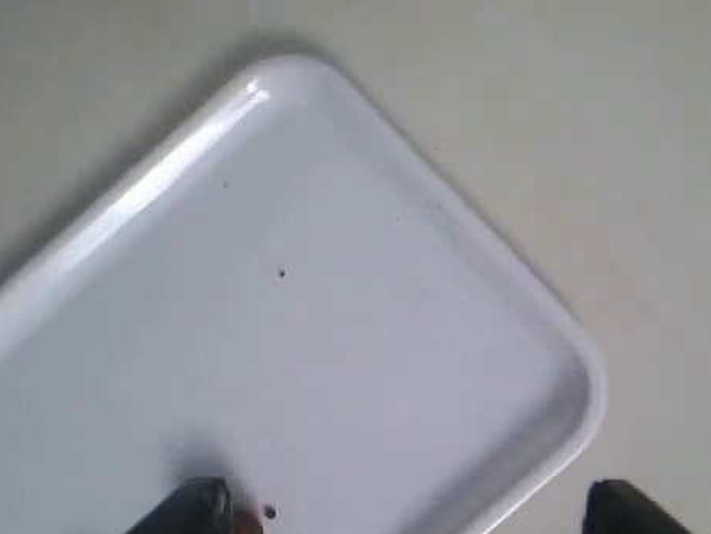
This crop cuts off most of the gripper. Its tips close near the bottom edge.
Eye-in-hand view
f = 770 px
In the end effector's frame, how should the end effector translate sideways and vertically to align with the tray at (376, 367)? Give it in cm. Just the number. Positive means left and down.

[+0.9, +4.4]

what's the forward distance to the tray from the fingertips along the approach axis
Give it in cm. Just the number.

16.0

